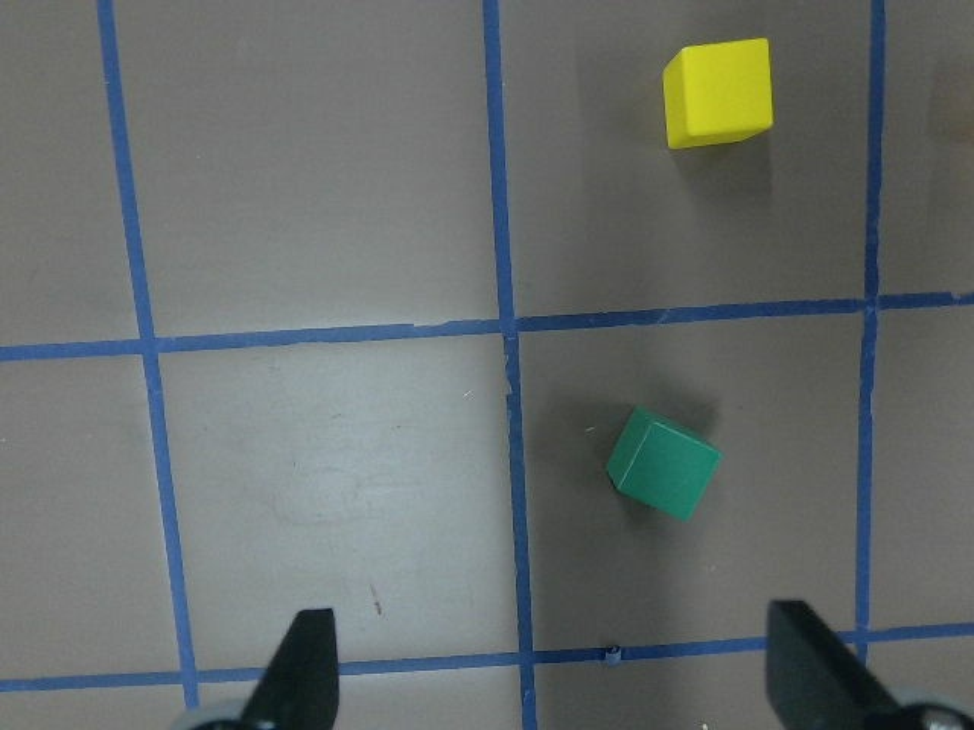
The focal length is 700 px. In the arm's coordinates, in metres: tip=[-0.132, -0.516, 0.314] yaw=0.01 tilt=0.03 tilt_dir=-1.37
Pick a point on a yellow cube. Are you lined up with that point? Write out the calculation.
Yellow cube: pixel (716, 82)
Going straight down, the gripper lands at: (506, 386)
Offset right in the image: about 0.121 m
Offset up in the image: about 0.184 m
Image right, in the arm's axes = (cos(yaw), sin(yaw)) = (cos(0.01), sin(0.01)) = (1.000, 0.010)
Image up, in the arm's axes = (-sin(yaw), cos(yaw)) = (-0.010, 1.000)
Move = offset right * image right + offset up * image up = 0.121 * (1.000, 0.010) + 0.184 * (-0.010, 1.000) = (0.119, 0.185) m
Goal = tip + move = (-0.132, -0.516) + (0.119, 0.185) = (-0.013, -0.331) m
Distance to move = sqrt(0.119^2 + 0.185^2) = 0.220 m
Lined up (within 0.02 m)? 0.220 >= 0.02, so no
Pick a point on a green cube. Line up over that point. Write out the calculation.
Green cube: pixel (661, 464)
Going straight down, the gripper lands at: (506, 386)
Offset right in the image: about 0.093 m
Offset up in the image: about -0.042 m
Image right, in the arm's axes = (cos(yaw), sin(yaw)) = (cos(0.01), sin(0.01)) = (1.000, 0.010)
Image up, in the arm's axes = (-sin(yaw), cos(yaw)) = (-0.010, 1.000)
Move = offset right * image right + offset up * image up = 0.093 * (1.000, 0.010) + (-0.042) * (-0.010, 1.000) = (0.093, -0.041) m
Goal = tip + move = (-0.132, -0.516) + (0.093, -0.041) = (-0.039, -0.557) m
Distance to move = sqrt(0.093^2 + (-0.041)^2) = 0.102 m
Lined up already (within 0.02 m)? 0.102 >= 0.02, so no
